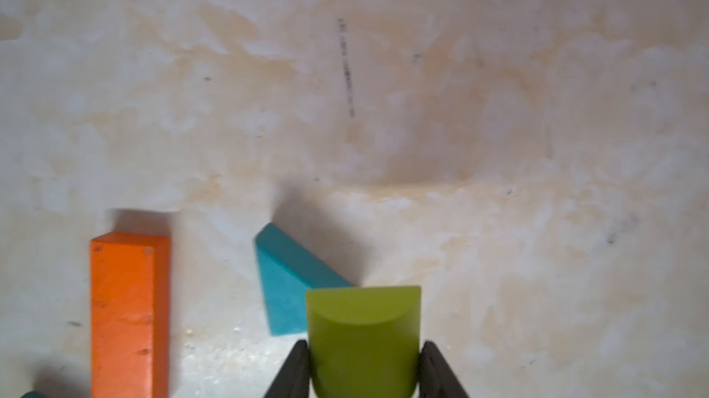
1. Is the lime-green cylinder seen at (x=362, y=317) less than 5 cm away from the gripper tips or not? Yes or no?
yes
